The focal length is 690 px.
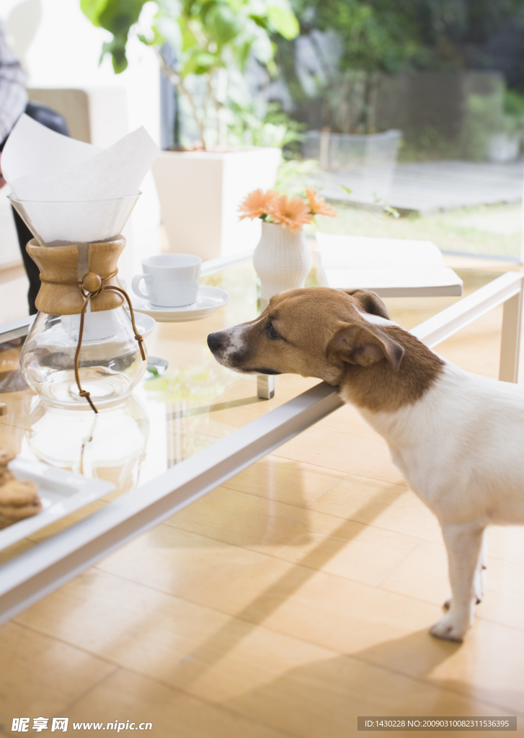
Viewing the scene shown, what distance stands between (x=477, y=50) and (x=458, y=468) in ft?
9.61

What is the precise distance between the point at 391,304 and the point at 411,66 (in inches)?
98.6

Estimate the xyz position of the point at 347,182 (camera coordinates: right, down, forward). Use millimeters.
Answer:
(476, -1033, 3848)

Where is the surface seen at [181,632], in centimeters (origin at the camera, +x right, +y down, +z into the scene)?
(-12, 39, 103)

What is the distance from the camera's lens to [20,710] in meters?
0.88

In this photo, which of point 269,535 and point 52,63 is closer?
point 269,535

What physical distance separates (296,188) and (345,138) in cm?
38

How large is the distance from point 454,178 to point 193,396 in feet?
9.38

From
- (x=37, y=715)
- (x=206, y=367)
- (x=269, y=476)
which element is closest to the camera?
(x=37, y=715)

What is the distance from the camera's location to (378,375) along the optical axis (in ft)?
2.93

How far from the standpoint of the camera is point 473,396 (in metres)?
0.91

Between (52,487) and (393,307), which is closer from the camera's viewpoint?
(52,487)

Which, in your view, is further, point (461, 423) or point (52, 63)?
point (52, 63)

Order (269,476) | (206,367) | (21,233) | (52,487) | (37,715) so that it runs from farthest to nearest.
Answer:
(21,233)
(269,476)
(206,367)
(37,715)
(52,487)

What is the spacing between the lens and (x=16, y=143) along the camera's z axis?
105 centimetres

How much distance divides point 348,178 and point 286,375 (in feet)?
9.75

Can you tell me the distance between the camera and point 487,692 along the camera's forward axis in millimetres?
920

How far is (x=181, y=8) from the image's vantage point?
307cm

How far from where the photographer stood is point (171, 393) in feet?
3.45

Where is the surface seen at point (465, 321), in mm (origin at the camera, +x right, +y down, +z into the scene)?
(386, -91, 1316)

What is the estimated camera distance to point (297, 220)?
142cm

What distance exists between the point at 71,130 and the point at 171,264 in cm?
154

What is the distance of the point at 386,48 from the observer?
3.41 metres
